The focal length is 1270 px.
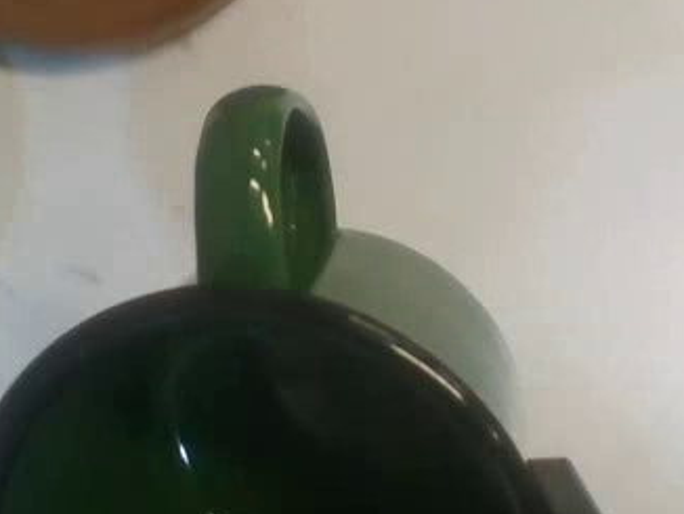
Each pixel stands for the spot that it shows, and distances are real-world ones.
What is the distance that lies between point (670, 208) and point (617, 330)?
4.0 centimetres

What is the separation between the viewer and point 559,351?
14.97 inches

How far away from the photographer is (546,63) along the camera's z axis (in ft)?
1.305

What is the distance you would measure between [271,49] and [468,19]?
0.203 feet

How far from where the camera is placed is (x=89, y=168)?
1.297ft

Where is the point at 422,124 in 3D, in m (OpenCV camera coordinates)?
(0.025, -0.041, 0.395)

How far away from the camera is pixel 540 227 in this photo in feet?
1.272

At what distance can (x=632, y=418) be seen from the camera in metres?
0.376

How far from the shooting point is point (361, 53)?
40.0 cm

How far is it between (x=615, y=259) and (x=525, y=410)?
0.053 metres

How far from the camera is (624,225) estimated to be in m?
0.387

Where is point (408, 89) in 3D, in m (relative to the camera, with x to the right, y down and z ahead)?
(0.020, -0.052, 0.397)

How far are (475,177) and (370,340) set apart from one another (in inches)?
8.82

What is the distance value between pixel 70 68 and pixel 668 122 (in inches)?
7.30

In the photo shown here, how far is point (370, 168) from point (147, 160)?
69 mm

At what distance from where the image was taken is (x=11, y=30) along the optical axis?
0.390 meters

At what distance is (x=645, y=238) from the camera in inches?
15.21

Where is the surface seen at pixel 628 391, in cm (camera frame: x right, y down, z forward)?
(8.4, 4.0, 37.7)
